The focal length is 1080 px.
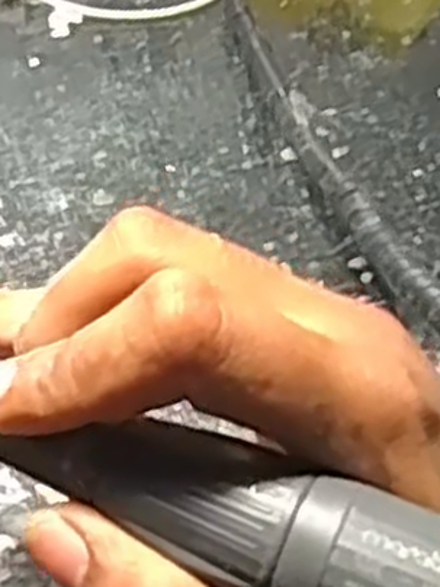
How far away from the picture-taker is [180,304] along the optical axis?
176 millimetres

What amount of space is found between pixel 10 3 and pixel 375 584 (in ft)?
1.32

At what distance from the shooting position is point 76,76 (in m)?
0.48

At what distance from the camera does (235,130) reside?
449 mm

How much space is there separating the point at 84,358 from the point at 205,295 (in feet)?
0.08

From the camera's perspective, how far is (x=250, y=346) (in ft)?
0.59

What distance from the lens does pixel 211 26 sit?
1.648ft

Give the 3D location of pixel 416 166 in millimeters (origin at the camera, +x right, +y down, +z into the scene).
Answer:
(79, -51, 436)

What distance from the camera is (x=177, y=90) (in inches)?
18.53

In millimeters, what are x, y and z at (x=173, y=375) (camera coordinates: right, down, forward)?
(-8, 13, 178)

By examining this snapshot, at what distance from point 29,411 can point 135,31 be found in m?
0.34

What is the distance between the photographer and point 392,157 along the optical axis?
0.44m

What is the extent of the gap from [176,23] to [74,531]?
1.151ft

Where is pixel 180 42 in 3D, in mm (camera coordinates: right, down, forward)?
(-18, -115, 496)

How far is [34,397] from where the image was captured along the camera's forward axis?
0.624ft

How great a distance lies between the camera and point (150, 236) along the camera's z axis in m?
0.21
